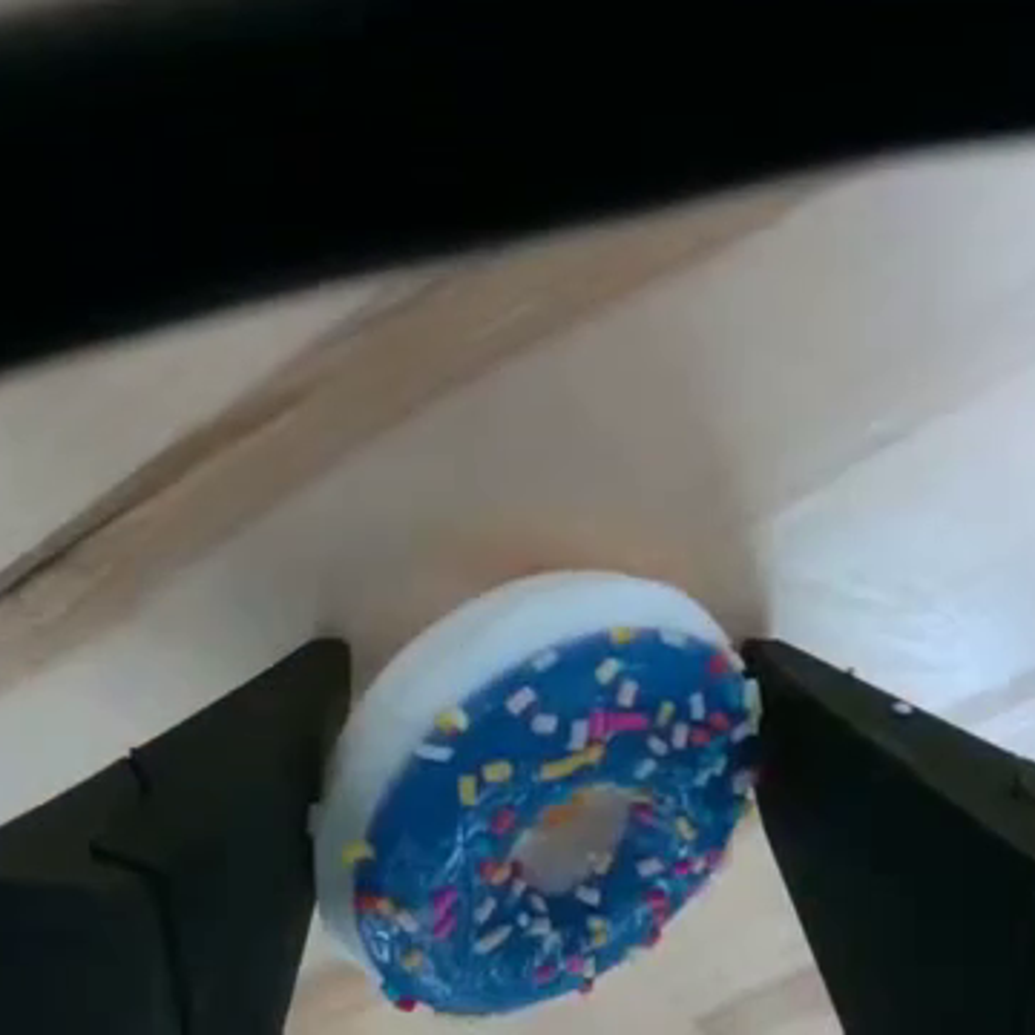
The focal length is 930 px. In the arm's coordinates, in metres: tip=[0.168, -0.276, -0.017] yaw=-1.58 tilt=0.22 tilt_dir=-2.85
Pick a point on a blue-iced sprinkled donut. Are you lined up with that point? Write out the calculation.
Blue-iced sprinkled donut: at (541, 806)
Where the gripper would land: (551, 693)
Gap right in the picture ≈ -0.005 m
Gap up in the picture ≈ 0.006 m, ignoring height (the point only appears below the landing spot because of the viewpoint)
Picture right, in the arm's axes = (cos(yaw), sin(yaw)) = (cos(-1.58), sin(-1.58)) = (-0.009, -1.000)
Picture up, in the arm's axes = (-sin(yaw), cos(yaw)) = (1.000, -0.009)
Move = gap right × picture right + gap up × picture up = -0.005 × (-0.009, -1.000) + 0.006 × (1.000, -0.009) = (0.006, 0.005) m
New position = tip + move = (0.168, -0.276) + (0.006, 0.005) = (0.174, -0.271) m
Length of the move = √(0.006² + 0.005²) = 0.008 m
Lined up (within 0.02 m)? 0.008 < 0.02, so yes
